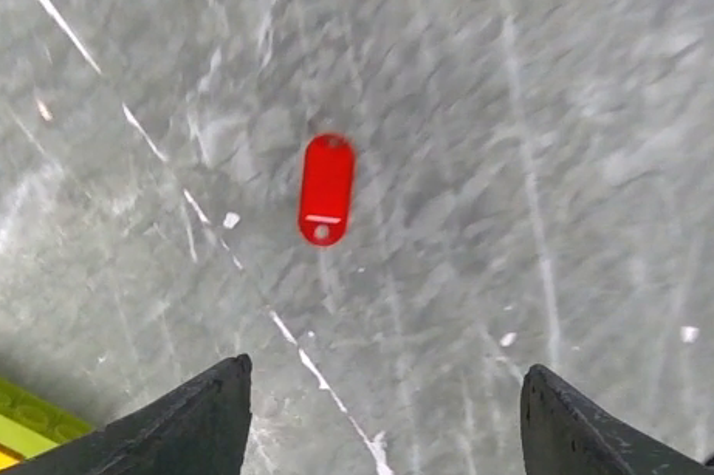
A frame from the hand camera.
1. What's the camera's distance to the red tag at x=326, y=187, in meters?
0.29 m.
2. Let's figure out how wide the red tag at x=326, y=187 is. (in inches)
1 in.
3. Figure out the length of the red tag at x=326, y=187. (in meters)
0.05 m.
